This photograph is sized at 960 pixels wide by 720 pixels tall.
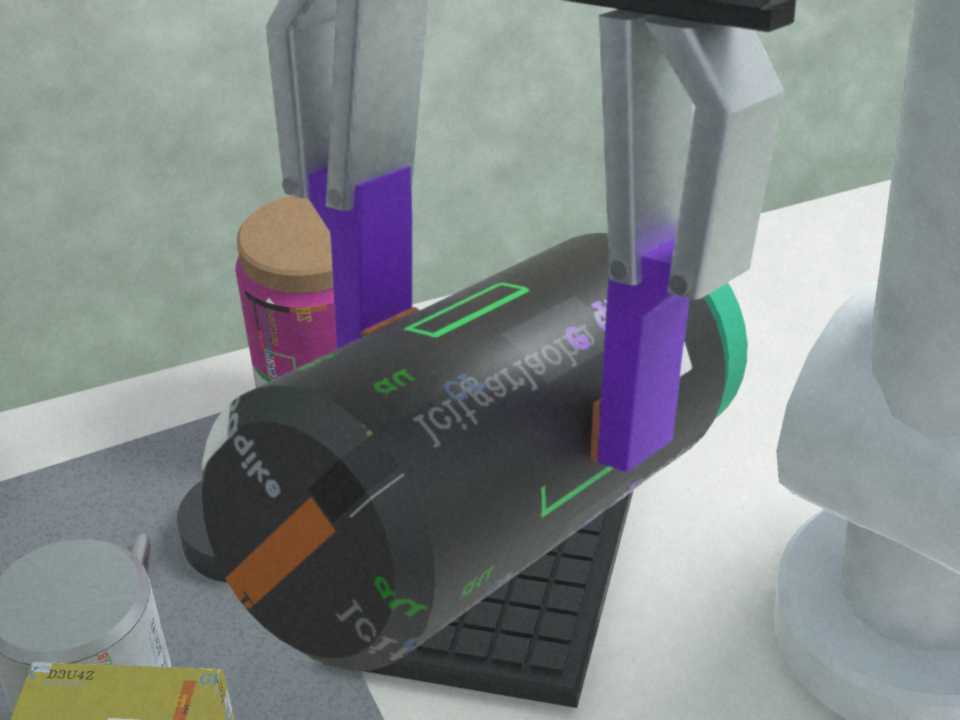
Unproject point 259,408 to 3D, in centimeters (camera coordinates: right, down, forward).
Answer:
(-4.7, 1.0, 35.2)

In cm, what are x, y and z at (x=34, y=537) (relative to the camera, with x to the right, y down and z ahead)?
(-24.6, 9.8, 90.6)

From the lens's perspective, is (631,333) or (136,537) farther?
(136,537)

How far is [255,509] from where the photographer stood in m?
0.359

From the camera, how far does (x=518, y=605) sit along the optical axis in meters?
0.831

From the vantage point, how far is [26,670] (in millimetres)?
701

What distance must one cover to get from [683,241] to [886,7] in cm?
113.3

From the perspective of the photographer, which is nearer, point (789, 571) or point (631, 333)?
point (631, 333)

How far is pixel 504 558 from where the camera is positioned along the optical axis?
365mm

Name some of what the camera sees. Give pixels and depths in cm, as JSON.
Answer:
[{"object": "jar", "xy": [437, 456], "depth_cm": 34.6}]

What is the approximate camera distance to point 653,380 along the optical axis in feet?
1.235

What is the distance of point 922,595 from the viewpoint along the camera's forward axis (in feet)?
2.463

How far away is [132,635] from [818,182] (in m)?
0.951

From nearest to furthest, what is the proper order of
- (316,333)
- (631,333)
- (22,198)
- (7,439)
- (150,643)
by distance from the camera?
1. (631,333)
2. (150,643)
3. (316,333)
4. (7,439)
5. (22,198)

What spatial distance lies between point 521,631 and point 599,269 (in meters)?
0.426

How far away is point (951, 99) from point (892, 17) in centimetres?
85.7

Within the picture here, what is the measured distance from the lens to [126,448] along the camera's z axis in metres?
0.959

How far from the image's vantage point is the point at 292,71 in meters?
0.399
